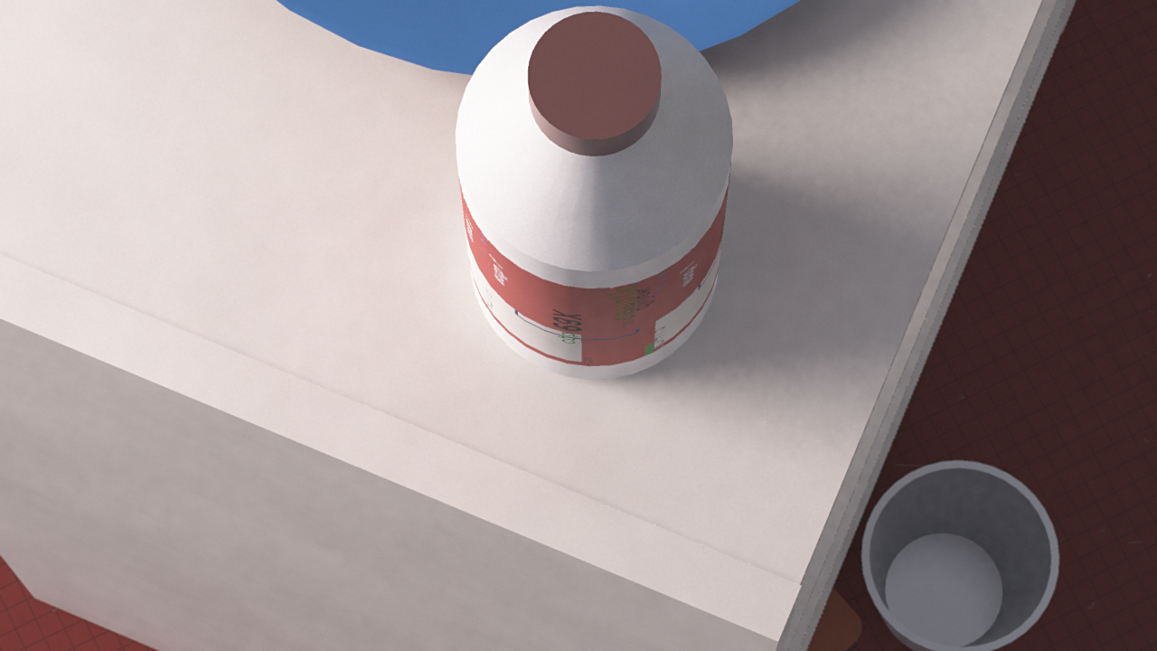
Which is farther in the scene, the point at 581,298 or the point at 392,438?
the point at 392,438

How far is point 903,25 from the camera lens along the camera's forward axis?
102.6 centimetres

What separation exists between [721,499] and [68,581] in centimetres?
54.5

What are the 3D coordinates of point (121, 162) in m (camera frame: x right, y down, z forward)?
(-0.121, -0.043, 1.017)

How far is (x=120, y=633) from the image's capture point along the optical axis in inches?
62.02

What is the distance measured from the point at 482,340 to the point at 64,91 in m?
0.130

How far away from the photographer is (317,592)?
1238mm

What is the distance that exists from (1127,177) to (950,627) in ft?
0.684

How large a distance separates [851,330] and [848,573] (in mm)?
588

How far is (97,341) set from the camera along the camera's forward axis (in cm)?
100.5

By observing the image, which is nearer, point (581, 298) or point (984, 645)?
point (581, 298)

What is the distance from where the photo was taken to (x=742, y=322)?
3.300 ft

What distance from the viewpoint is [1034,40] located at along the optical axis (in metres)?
1.224

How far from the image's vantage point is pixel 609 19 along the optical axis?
863mm

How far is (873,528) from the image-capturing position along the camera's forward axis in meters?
1.509

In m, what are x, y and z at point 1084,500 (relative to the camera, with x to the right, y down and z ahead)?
(0.209, 0.072, 1.591)

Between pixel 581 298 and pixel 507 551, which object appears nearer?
pixel 581 298

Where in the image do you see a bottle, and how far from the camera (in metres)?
(594, 189), 0.880 metres
